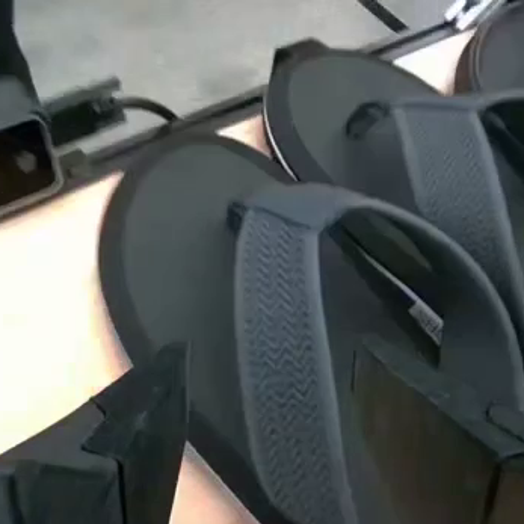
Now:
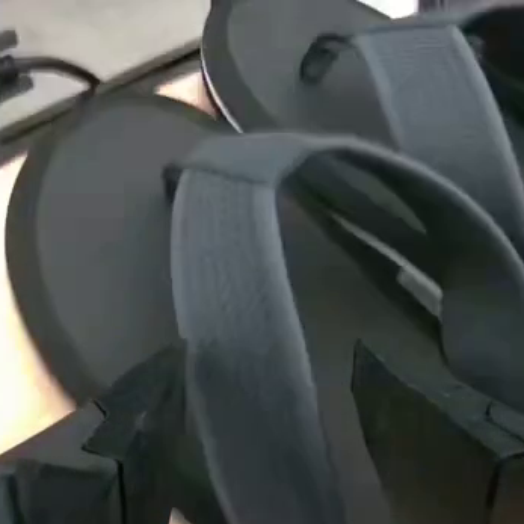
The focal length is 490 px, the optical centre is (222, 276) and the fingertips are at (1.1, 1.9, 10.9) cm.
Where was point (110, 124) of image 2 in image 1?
[187, 160]
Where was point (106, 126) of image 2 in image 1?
[183, 160]
